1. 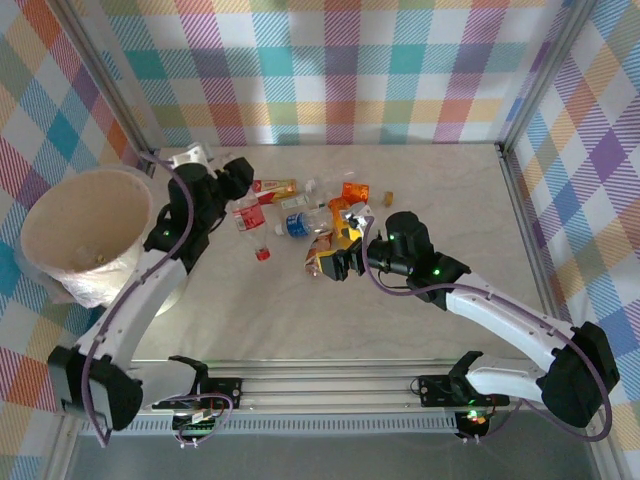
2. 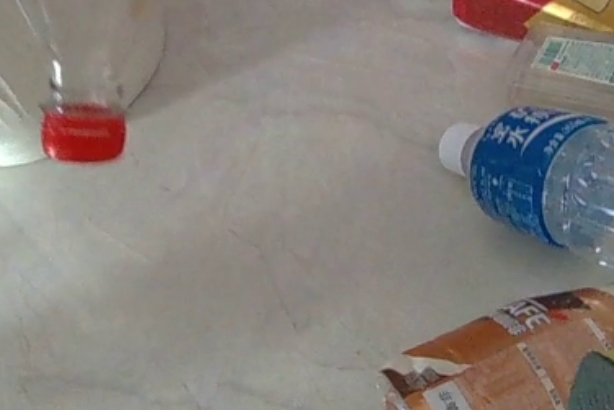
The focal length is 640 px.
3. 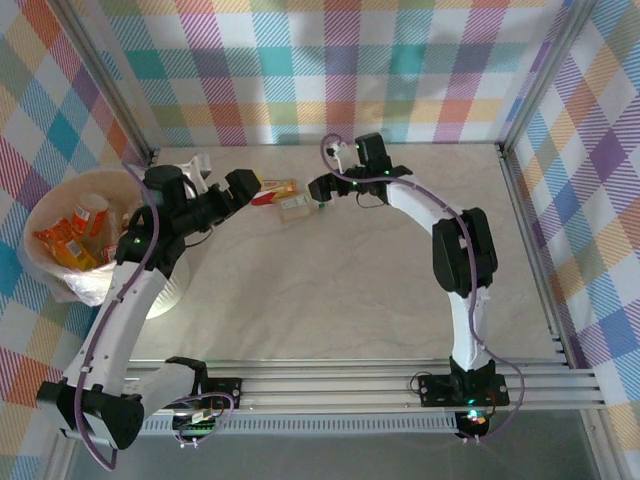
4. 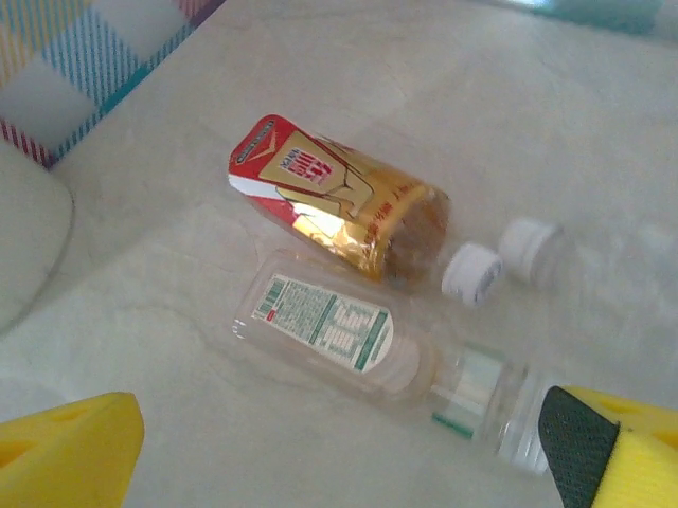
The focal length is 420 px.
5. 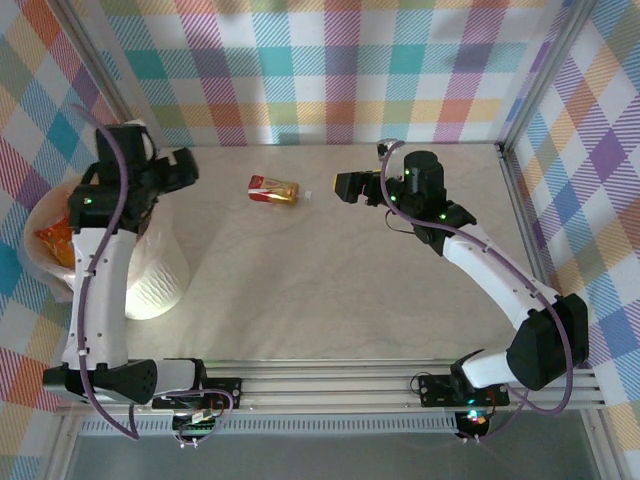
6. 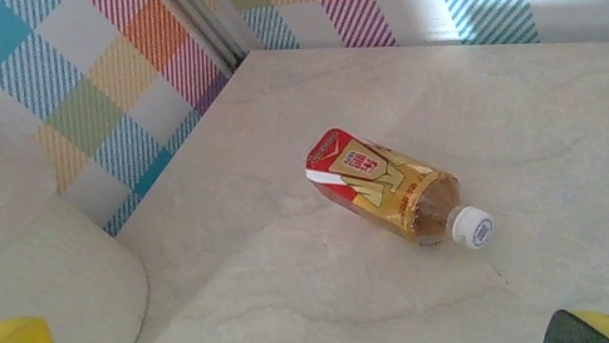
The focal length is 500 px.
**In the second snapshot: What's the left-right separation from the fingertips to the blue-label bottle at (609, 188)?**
6.1 inches right

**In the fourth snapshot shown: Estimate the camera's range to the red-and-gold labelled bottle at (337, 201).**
8.9 inches

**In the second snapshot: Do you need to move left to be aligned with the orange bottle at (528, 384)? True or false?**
false

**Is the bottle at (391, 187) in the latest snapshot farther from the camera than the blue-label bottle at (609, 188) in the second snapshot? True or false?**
true

